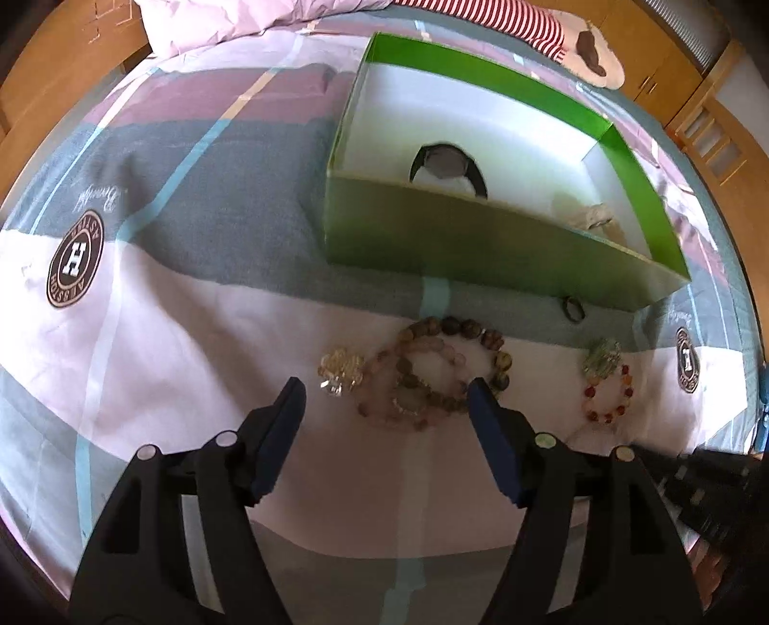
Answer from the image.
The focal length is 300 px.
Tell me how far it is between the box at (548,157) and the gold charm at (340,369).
30.3 centimeters
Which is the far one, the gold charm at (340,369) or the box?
The box
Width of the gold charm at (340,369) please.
2.3 centimeters
